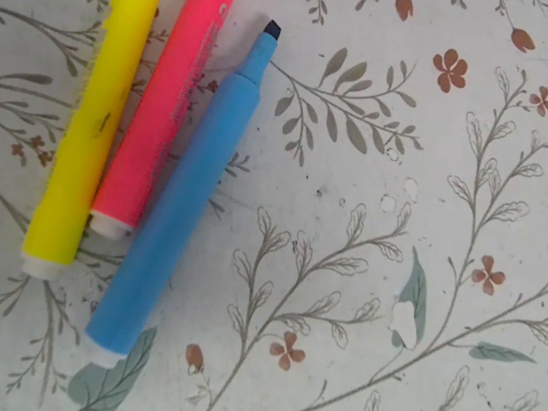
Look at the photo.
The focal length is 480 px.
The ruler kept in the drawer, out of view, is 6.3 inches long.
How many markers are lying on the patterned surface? There are three markers.
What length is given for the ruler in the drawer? 6.3 inches
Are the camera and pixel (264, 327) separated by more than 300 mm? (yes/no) No
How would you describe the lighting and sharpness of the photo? The lighting is soft and rather dim, and the image looks slightly grainy and soft.
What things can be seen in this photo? Yellow, pink and blue highlighter-style markers lie on a surface with a floral and leaf pattern.
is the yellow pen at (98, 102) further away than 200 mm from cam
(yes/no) No
